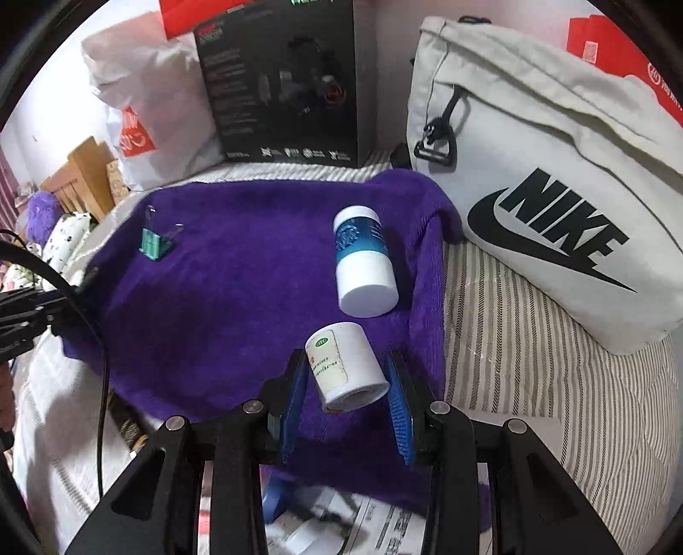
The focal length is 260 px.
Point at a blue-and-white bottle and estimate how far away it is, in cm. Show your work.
Location: (363, 261)
Endpoints: (335, 266), (389, 257)
Size in pixels = sqrt((389 - 335)^2 + (266 - 257)^2) = 55 px
True size: about 3.4 cm
Distance from the camera = focal length * true size / size in pixels = 260 * 3.4 / 55 = 16.1 cm
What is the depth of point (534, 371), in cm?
14.2
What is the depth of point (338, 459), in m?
0.120
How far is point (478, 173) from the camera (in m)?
0.159
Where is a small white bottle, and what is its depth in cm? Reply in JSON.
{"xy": [348, 367], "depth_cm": 9.9}
